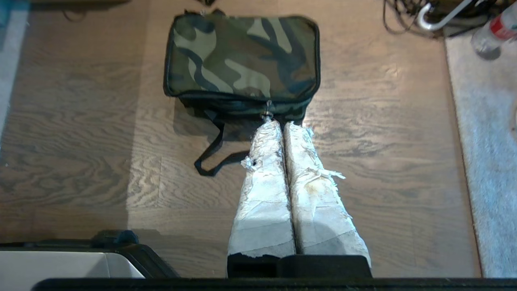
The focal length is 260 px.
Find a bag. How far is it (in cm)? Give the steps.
Location: (243, 60)
Endpoints: (165, 93), (315, 93)
Apparent span = 315 - 165 = 150 px
True span ≈ 29.8 cm
Distance = focal length × true span / apparent span = 260 × 29.8 / 150 = 51.7 cm
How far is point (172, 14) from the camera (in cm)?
74.7
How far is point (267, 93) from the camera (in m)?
0.511
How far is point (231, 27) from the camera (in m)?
0.541
